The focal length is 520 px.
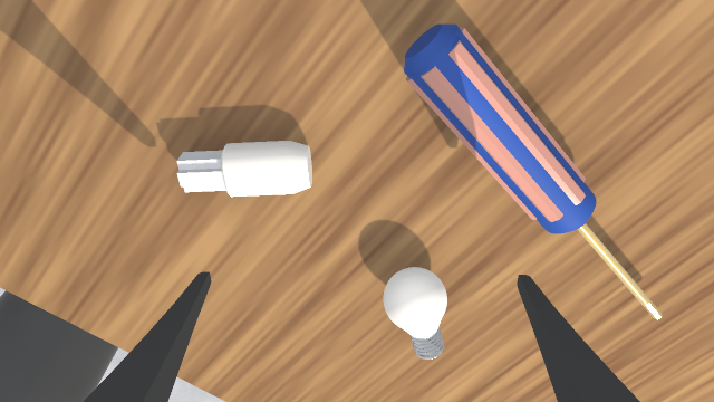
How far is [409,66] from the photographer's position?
0.146 meters

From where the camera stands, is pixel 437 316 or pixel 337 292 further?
pixel 337 292

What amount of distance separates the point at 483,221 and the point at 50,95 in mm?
151

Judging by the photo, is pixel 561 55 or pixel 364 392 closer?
pixel 561 55

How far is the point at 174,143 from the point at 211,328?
8.4 cm

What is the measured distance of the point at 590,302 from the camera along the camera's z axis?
20.8cm

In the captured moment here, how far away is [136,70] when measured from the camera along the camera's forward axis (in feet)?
0.534

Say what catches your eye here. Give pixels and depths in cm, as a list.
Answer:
- bulb (417, 308): 18.1 cm
- plug (248, 169): 16.4 cm
- screwdriver (505, 136): 15.1 cm

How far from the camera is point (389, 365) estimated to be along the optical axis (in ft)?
0.746

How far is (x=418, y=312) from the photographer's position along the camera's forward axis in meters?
0.181

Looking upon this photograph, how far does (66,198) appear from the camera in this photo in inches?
7.34

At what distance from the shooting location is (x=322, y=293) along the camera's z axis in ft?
0.679

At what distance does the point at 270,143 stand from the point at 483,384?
0.146 meters

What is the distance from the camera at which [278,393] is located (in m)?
0.237

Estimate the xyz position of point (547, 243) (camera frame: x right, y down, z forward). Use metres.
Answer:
(0.071, 0.016, 0.194)

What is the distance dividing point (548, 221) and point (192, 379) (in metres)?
0.167

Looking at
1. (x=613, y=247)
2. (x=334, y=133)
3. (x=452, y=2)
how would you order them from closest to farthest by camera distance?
(x=452, y=2)
(x=334, y=133)
(x=613, y=247)

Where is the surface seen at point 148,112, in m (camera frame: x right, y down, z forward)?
(-0.068, -0.029, 0.170)
